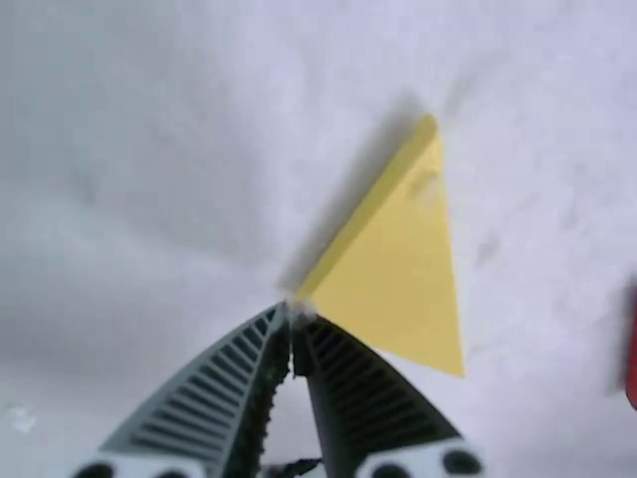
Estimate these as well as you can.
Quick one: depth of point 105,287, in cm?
13.6 cm.

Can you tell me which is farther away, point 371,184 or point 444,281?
Point 444,281.

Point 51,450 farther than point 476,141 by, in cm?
7.7 cm.

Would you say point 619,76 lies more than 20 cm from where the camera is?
No.

